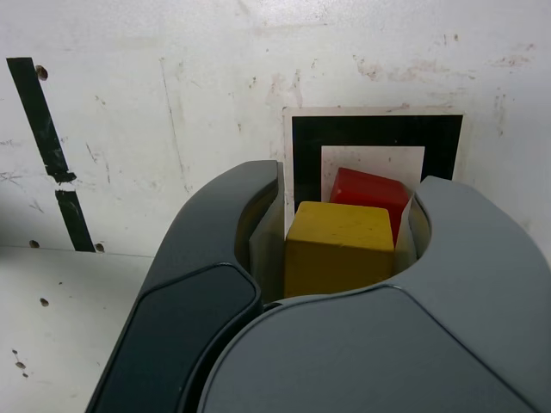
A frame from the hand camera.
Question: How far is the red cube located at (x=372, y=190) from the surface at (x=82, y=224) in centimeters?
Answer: 22.5

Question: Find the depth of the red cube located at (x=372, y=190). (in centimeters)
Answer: 18.1

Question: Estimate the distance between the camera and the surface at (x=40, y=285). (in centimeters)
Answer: 30.9

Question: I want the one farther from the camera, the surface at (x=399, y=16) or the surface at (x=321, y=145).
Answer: surface at (x=321, y=145)

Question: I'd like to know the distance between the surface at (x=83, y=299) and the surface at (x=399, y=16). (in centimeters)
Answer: 32.9

